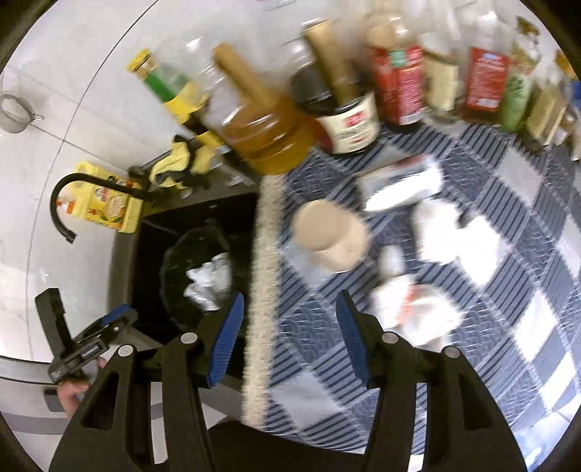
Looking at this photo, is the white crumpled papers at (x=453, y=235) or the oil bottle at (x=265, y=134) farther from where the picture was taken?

The oil bottle

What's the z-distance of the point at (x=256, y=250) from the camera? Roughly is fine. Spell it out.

Thirty-two centimetres

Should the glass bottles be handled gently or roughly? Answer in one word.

Gently

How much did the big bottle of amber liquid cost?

Can't tell from the photo

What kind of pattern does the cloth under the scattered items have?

It has a checked pattern of dark blue and white patches with fine lines.

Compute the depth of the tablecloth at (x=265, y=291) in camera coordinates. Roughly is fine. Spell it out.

Thirty centimetres

